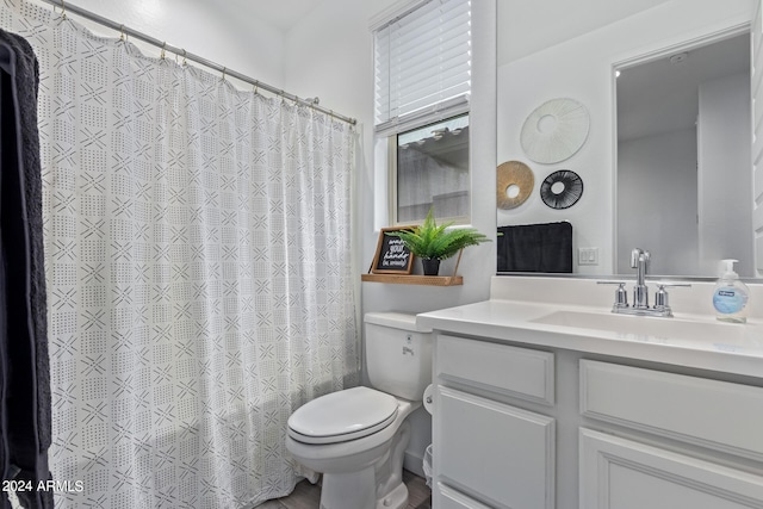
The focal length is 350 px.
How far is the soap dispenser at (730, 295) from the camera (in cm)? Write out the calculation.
Opposite edges: (734, 259), (728, 322)
Actual size ≈ 16.9 cm
Apparent size = √((734 - 728)² + (322 - 259)²) = 63 px
Distance = focal length · actual size / apparent size = 350 · 16.9 / 63 = 93.9 cm
